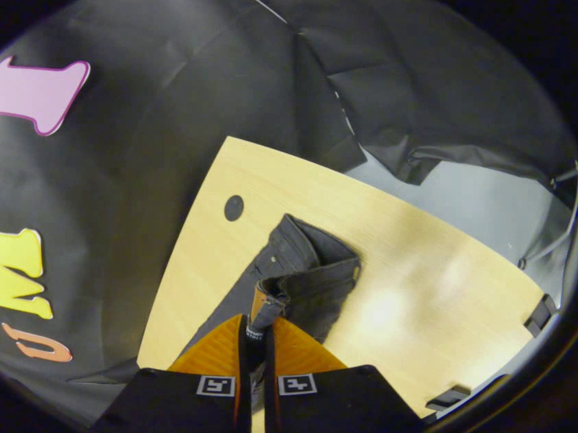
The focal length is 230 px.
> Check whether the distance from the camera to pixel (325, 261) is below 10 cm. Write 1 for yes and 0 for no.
0
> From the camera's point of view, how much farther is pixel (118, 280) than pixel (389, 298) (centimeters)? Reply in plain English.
The distance from the camera to pixel (118, 280) exceeds that to pixel (389, 298) by 16.6 cm.
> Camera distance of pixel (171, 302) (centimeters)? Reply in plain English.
The z-distance from the camera to pixel (171, 302) is 49.6 cm.
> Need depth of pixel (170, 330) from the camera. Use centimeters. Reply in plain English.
Pixel (170, 330) appears at a camera distance of 48.1 cm.
